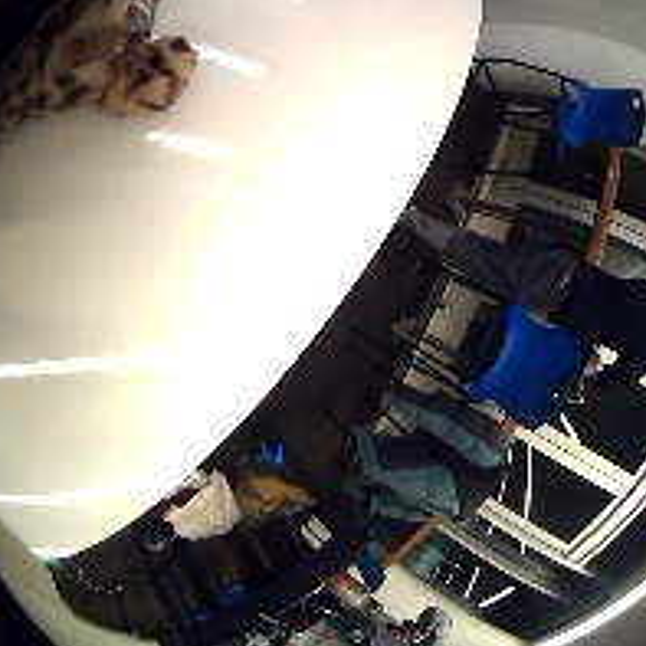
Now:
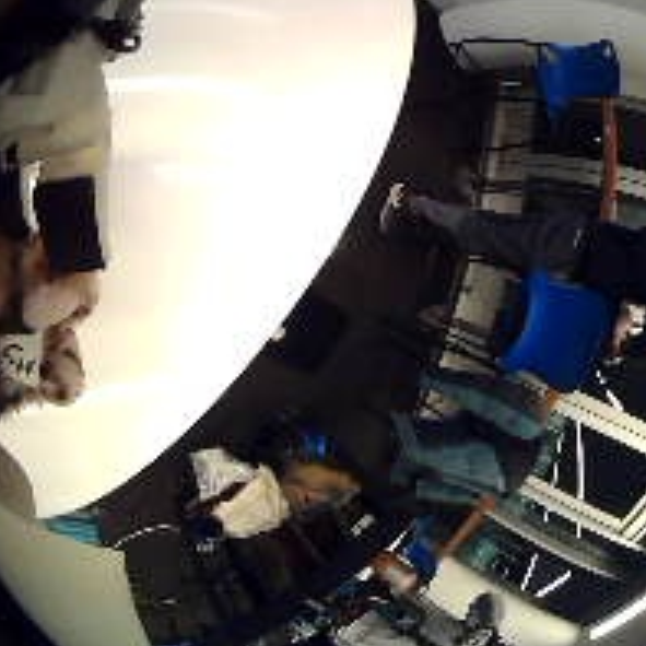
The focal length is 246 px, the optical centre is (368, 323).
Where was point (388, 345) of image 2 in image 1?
[356, 355]
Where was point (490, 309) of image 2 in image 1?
[460, 328]
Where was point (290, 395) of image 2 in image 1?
hidden
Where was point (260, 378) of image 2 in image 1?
hidden
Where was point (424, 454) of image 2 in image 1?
[383, 473]
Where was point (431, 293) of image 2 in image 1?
[406, 306]
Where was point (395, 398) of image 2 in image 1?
[355, 410]
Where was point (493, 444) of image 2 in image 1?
[452, 469]
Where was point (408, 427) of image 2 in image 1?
[368, 444]
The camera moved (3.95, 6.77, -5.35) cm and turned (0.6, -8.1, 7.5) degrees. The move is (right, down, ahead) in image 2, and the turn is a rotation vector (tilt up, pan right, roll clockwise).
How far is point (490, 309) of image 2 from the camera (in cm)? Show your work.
In image 1: (460, 328)
Lens distortion: too large to triangulate
Depth by eye ≈ 221.6 cm
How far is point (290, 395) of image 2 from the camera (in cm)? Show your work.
In image 1: hidden, so can't triangulate
Depth by eye ≈ 119.6 cm
